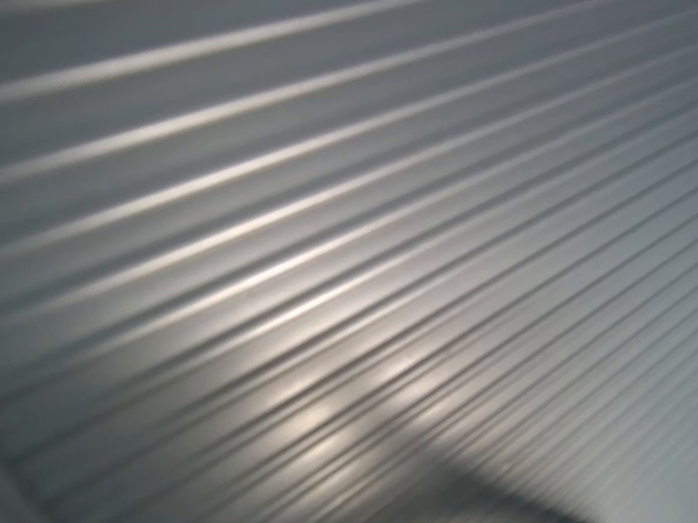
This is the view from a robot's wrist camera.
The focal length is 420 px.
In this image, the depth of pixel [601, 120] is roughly 6.6 centimetres.
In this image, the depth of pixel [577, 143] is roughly 6.4 centimetres.
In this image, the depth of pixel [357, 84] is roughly 5.2 centimetres.
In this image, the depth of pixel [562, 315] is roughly 7.0 centimetres.
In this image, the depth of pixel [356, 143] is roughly 5.2 centimetres.
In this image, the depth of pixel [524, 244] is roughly 6.4 centimetres.
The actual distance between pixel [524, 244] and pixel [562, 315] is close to 1.6 centimetres.
